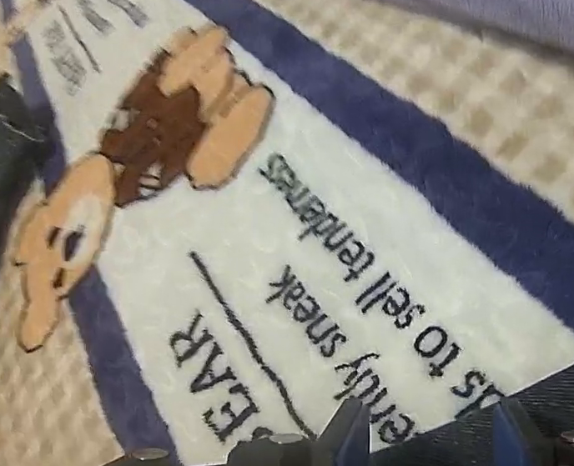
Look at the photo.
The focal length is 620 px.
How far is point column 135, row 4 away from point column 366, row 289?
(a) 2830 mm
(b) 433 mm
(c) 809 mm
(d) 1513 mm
b
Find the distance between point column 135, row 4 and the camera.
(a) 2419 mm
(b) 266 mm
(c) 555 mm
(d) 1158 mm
c
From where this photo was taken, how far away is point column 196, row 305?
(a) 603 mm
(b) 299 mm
b
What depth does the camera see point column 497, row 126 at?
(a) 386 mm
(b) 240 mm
b
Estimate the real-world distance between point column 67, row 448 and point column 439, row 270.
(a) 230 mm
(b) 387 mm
a
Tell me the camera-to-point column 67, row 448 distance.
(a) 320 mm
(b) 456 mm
a
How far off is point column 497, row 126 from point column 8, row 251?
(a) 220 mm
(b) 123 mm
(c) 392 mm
c
